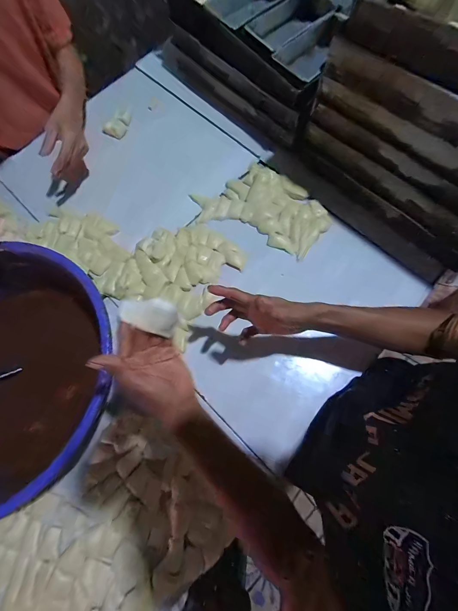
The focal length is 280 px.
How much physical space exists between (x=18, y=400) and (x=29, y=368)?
0.058 meters

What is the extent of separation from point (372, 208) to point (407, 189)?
92mm

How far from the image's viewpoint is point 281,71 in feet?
1.976

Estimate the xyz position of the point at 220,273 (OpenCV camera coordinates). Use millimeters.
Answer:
(-19, -70, 617)

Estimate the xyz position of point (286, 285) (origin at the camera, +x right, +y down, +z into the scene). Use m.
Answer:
(0.128, -0.044, 0.617)

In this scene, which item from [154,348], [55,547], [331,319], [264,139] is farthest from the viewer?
[264,139]

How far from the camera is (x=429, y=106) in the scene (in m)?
0.408

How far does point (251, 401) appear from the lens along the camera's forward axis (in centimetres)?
54.2

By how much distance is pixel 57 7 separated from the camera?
2.158 ft

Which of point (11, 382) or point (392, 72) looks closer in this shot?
point (392, 72)

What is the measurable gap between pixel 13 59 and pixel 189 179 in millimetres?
445

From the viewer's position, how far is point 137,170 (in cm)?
74.4

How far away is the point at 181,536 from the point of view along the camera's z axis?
45.4cm

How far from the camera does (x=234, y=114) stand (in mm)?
729

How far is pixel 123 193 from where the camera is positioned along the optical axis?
773mm

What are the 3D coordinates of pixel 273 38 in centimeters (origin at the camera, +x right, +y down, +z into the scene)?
(11.2, -67.3, 70.0)

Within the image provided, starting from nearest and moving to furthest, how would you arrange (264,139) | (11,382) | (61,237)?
(11,382)
(61,237)
(264,139)

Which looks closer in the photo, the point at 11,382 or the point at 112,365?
the point at 112,365

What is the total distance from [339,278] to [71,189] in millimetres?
683

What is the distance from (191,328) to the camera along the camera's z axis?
574 mm

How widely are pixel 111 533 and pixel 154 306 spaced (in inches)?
16.56

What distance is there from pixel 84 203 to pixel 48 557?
0.767 m

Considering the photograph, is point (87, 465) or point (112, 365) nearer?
point (112, 365)
